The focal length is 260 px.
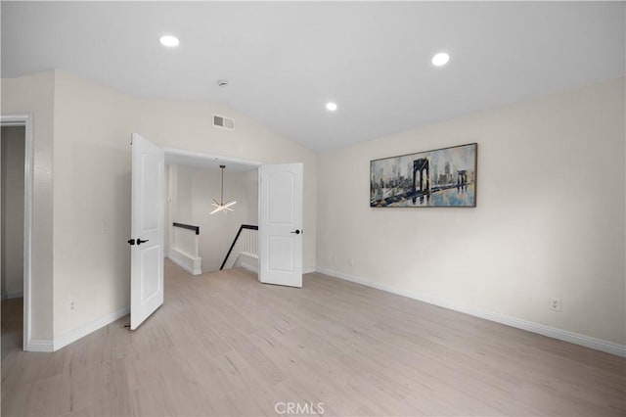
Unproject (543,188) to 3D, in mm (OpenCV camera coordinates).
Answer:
(2454, -214, 2805)

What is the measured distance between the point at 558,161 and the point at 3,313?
6562mm

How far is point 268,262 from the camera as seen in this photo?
462 cm

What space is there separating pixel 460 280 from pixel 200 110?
4.33 m

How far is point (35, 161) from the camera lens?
2.49 metres

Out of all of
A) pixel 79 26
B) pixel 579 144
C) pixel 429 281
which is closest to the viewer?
pixel 79 26

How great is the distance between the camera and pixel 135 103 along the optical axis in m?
3.33

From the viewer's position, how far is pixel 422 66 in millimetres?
2672

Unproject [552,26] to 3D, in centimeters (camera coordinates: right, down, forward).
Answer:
(186, -141, 204)

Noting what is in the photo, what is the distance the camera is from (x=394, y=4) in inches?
79.1

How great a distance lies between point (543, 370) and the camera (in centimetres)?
219

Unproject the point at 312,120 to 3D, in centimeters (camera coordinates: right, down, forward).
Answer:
(-1, -140, 421)

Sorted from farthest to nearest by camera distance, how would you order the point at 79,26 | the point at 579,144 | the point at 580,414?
the point at 579,144
the point at 79,26
the point at 580,414

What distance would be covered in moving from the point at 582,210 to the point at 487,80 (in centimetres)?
160

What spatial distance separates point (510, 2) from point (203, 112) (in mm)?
3660

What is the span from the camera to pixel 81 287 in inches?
107

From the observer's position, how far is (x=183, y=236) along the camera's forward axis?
605 cm

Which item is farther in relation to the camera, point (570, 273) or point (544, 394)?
point (570, 273)

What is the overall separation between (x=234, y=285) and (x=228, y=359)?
226cm

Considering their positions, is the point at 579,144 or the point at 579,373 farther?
the point at 579,144

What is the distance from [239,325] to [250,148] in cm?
281

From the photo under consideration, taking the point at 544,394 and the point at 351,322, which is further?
the point at 351,322

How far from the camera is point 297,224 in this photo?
14.6 feet
